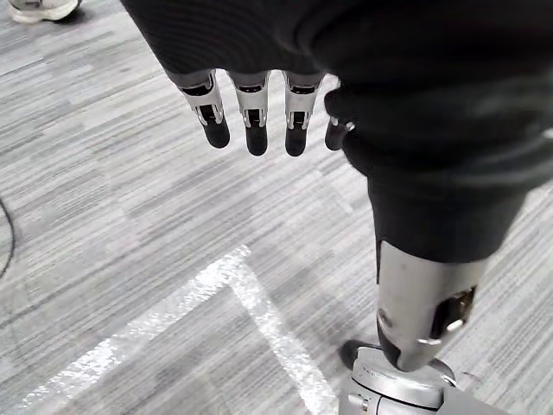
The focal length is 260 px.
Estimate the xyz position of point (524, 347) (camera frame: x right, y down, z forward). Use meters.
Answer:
(0.498, 0.271, 0.537)

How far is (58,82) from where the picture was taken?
689 millimetres

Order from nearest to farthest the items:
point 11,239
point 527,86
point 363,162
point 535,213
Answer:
point 527,86
point 363,162
point 11,239
point 535,213

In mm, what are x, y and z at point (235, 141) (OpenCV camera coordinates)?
(-125, -192, 670)

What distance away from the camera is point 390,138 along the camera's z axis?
6.8 centimetres

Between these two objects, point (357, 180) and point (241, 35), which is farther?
point (357, 180)

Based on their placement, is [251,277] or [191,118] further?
[191,118]

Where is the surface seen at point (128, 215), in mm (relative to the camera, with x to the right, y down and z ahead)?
(-347, -1, 582)

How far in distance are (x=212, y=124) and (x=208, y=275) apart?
45.4 centimetres

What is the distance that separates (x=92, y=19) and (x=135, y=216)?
2.197 feet

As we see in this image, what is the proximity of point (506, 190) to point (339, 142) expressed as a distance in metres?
0.111

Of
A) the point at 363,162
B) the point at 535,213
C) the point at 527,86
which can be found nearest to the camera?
the point at 527,86

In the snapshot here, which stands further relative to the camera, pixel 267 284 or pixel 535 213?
pixel 535 213

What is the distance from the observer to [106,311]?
0.514m

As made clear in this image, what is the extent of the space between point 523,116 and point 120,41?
99.6 cm

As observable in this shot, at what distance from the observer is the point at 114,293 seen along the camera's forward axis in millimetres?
526

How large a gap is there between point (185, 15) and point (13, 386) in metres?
0.704

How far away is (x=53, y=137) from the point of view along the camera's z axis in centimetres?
63.3

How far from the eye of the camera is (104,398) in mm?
465

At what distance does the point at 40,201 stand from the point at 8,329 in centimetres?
26.3

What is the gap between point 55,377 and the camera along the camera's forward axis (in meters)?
0.469

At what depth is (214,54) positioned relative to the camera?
3.05 inches

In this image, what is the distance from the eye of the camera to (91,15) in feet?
2.569
